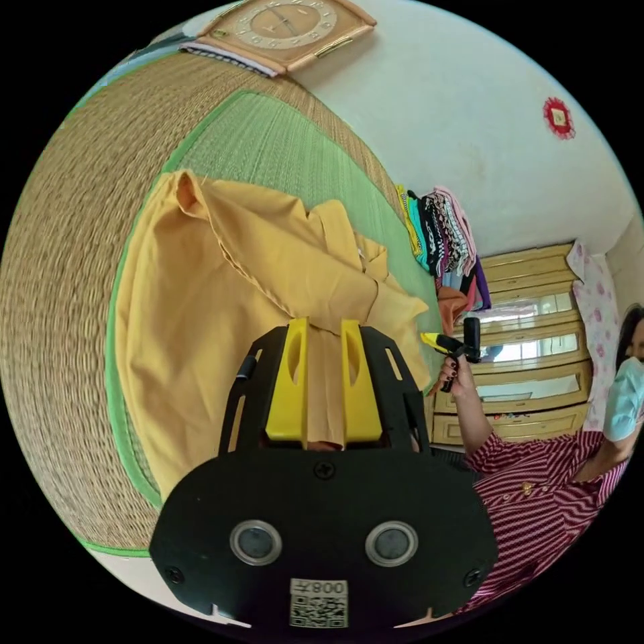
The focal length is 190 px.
The estimated distance from the surface at (479,215) to the surface at (478,241) is 509 millimeters.
The segment joining the surface at (460,198) and the surface at (404,212) has a length of 598 millimeters.
The Euclidean distance from the surface at (176,433) to the surface at (483,387) measures 2718 millimeters.
The estimated depth of the surface at (211,231) from the camera is 176 millimeters.
The range from the camera to the surface at (404,212) is 1028 millimeters.
The z-distance from the camera to the surface at (478,241) is 1545 millimeters.
Of the surface at (479,215) and the surface at (176,433), the one with the larger depth is the surface at (479,215).
